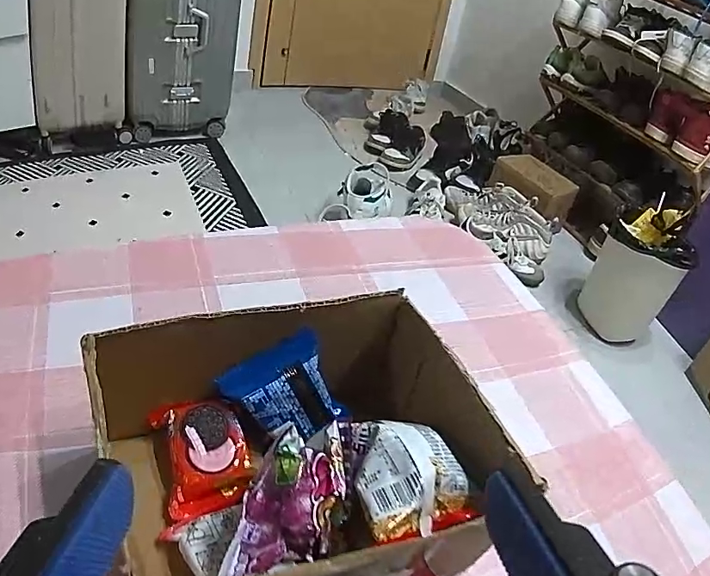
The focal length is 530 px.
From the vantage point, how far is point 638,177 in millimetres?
1930

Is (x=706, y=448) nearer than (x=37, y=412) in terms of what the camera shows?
No

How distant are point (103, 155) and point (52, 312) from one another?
178.0cm

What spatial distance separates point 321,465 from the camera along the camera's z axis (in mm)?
320

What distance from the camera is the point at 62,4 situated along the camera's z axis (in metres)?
1.603

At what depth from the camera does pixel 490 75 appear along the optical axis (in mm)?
3068

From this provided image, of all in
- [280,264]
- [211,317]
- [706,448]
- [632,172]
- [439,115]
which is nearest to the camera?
[211,317]

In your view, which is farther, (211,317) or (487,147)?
(487,147)

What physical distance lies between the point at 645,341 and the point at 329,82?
244.5 centimetres

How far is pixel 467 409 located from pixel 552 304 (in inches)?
61.00

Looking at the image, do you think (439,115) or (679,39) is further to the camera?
(439,115)

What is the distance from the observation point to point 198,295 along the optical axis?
569mm

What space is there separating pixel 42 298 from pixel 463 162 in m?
2.157

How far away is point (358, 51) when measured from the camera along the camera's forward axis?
124.90 inches

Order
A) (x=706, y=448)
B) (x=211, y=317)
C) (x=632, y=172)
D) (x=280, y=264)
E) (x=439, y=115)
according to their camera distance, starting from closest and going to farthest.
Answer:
(x=211, y=317) → (x=280, y=264) → (x=706, y=448) → (x=632, y=172) → (x=439, y=115)

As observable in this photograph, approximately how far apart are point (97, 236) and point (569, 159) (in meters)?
1.905

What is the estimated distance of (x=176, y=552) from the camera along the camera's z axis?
13.39 inches

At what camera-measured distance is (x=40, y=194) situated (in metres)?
1.707

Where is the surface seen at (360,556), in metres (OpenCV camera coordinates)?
(0.004, 0.134, 0.243)

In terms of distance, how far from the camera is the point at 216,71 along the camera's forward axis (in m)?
2.130

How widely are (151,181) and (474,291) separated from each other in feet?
5.191

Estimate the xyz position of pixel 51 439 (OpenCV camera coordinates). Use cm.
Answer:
(-25.5, 12.6, 38.4)

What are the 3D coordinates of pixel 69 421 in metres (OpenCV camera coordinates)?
(-0.247, 0.113, 0.403)
